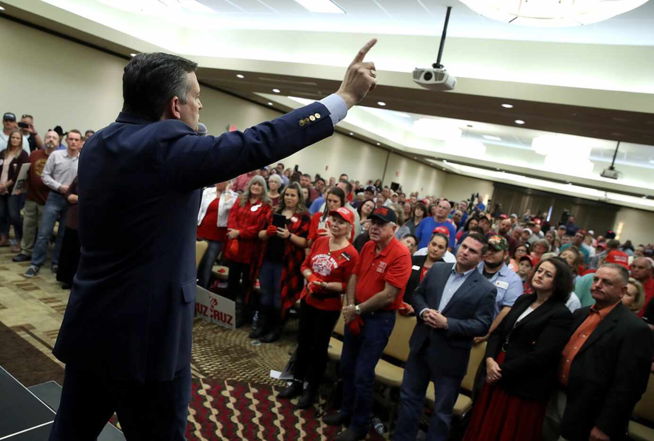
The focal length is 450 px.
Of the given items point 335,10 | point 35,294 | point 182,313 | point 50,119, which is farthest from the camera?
point 50,119

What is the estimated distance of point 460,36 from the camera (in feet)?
23.3

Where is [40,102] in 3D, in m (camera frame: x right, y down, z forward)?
(-5.70, -2.35, 8.91)

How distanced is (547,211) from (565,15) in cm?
2441

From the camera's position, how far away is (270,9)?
7730 mm

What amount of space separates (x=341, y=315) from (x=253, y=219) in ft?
5.29

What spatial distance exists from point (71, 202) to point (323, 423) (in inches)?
141

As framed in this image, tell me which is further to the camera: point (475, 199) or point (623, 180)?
point (475, 199)

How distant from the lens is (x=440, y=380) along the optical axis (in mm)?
2867

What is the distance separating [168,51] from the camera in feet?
30.1

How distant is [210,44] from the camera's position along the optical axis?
9617 mm

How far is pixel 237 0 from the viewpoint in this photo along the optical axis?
296 inches

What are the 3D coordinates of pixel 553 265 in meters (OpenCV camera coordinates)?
(1.51, 0.30, 2.98)

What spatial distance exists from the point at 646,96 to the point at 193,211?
6286 mm

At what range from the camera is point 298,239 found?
14.9 ft

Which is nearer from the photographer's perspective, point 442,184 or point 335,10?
point 335,10

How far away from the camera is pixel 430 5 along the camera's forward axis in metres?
6.01

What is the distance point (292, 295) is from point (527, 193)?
80.7ft

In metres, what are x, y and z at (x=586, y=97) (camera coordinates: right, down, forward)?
(3.43, -1.64, 5.92)

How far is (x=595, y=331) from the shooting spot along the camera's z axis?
8.90 ft

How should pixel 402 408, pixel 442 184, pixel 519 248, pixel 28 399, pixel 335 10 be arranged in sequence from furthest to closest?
pixel 442 184, pixel 335 10, pixel 519 248, pixel 402 408, pixel 28 399

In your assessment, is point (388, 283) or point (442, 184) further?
point (442, 184)

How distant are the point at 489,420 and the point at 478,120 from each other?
25.0ft
